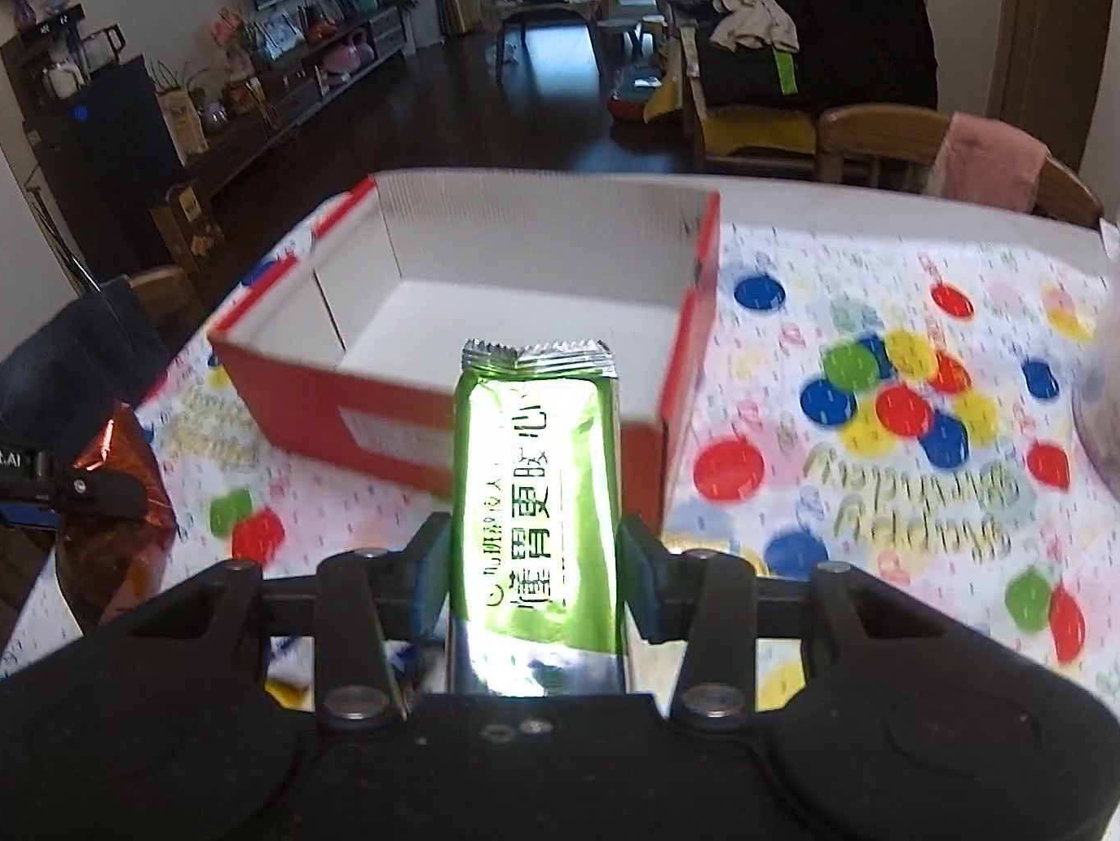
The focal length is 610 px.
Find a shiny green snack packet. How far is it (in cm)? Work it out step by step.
Location: (535, 506)
Edges: (453, 517), (621, 517)
Size in pixels = 621 - 453 = 168 px
True size ≈ 3.9 cm
Distance = focal length · true size / size in pixels = 610 · 3.9 / 168 = 14.2 cm
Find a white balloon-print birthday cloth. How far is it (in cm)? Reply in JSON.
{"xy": [916, 482], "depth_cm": 32.2}
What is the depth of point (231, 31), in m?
2.55
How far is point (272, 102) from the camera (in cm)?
266.9
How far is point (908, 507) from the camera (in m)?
0.31
